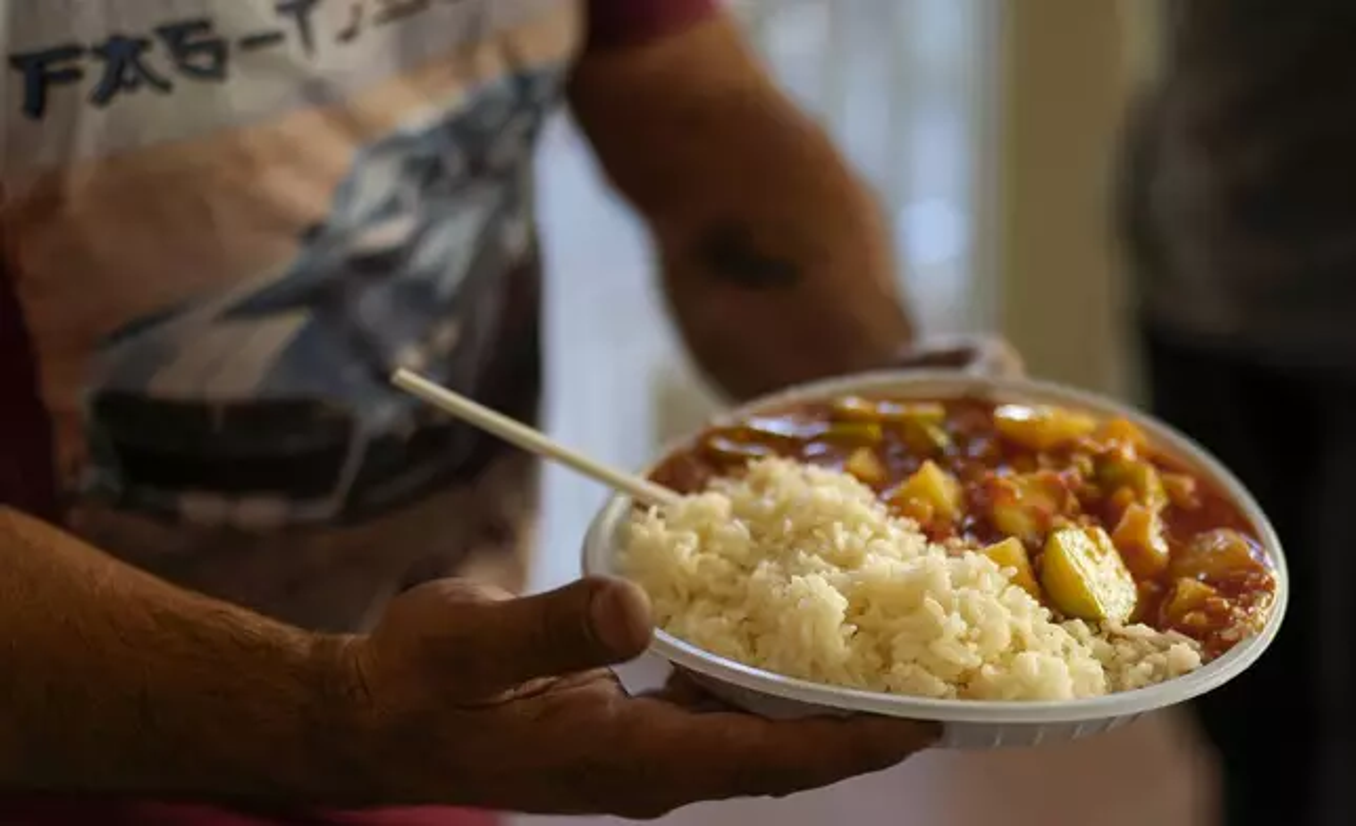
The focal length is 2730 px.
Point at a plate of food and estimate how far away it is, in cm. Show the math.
Position in the image: (950, 561)
Edges: (590, 536), (1285, 574)
Size in the image = √((1285 − 590)² + (574 − 536)²) = 696 px
Real size ≈ 23.0 cm
Distance from the camera = focal length × real size ÷ size in the image = 2730 × 23.0 ÷ 696 = 90.2 cm
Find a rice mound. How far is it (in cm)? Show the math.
Position in the image: (866, 599)
Edges: (630, 532), (1194, 666)
Size in the image = √((1194 − 630)² + (666 − 532)²) = 580 px
Real size ≈ 18.5 cm
Distance from the camera = focal length × real size ÷ size in the image = 2730 × 18.5 ÷ 580 = 87.1 cm
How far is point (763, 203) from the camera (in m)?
1.215
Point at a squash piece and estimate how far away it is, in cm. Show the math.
Position in the image: (1041, 426)
Edges: (994, 422), (1095, 428)
Size in the image = √((1095 − 994)² + (428 − 422)²) = 101 px
Real size ≈ 3.6 cm
Distance from the camera = focal length × real size ÷ size in the image = 2730 × 3.6 ÷ 101 = 97.3 cm
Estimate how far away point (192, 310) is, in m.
1.013
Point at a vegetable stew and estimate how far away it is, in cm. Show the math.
Position in the image: (1028, 502)
Edges: (708, 430), (1272, 578)
Size in the image = √((1272 − 708)² + (578 − 430)²) = 583 px
Real size ≈ 20.1 cm
Distance from the camera = focal length × real size ÷ size in the image = 2730 × 20.1 ÷ 583 = 94.1 cm
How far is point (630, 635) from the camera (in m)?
0.803
